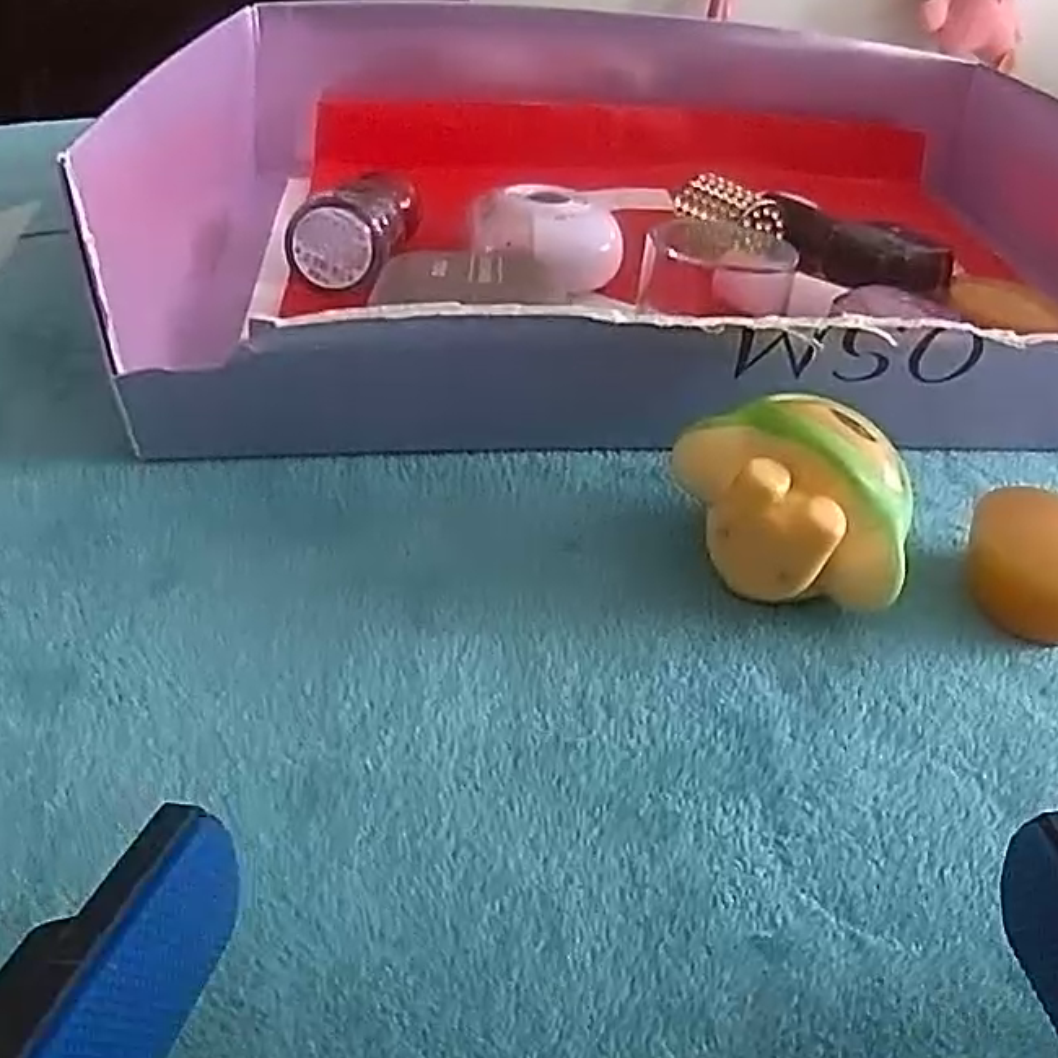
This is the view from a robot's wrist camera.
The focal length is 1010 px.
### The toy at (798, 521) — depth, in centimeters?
16.0 centimeters

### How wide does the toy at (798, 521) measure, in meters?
0.036 meters

